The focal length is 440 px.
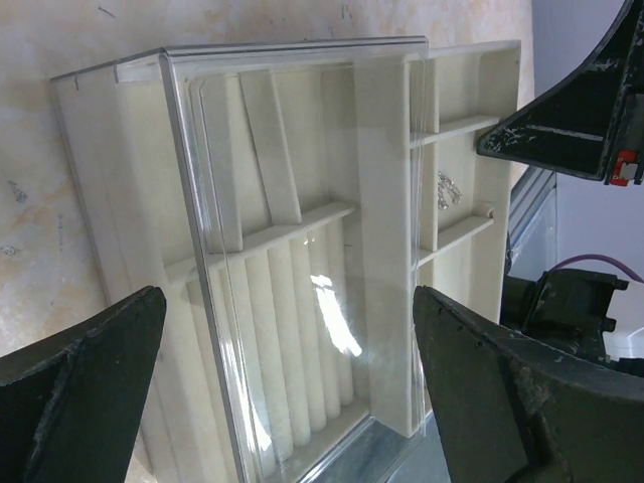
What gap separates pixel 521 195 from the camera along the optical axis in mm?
647

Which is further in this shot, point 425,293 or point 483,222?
point 483,222

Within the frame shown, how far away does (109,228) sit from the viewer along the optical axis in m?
0.18

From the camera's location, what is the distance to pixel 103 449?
9.6 centimetres

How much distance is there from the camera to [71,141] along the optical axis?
18.2 centimetres

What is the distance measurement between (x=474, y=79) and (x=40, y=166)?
265 mm

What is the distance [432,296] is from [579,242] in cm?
78.5

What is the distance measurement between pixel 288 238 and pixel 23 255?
0.401ft

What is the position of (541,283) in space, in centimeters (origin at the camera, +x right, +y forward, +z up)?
(24.5, 50.6, -4.7)

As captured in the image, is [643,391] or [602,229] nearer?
[643,391]

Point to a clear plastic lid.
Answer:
(195,202)

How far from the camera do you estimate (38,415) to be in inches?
2.77

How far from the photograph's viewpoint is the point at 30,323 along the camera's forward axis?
0.19 metres

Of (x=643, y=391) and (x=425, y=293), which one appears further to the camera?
(x=425, y=293)

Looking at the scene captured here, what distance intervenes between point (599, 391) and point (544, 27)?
0.67m

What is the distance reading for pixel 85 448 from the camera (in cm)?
8.7

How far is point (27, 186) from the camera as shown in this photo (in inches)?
7.00

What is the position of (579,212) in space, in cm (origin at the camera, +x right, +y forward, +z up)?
(43.2, 76.6, 4.8)
